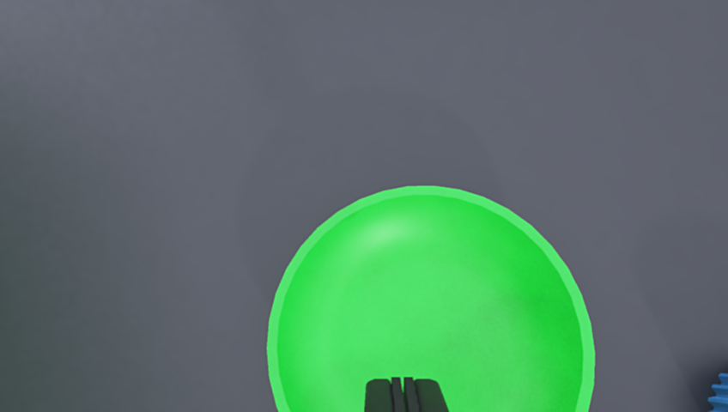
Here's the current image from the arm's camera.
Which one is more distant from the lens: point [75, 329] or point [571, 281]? point [75, 329]
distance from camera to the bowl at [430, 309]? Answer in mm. roughly 152mm
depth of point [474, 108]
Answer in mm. roughly 179mm
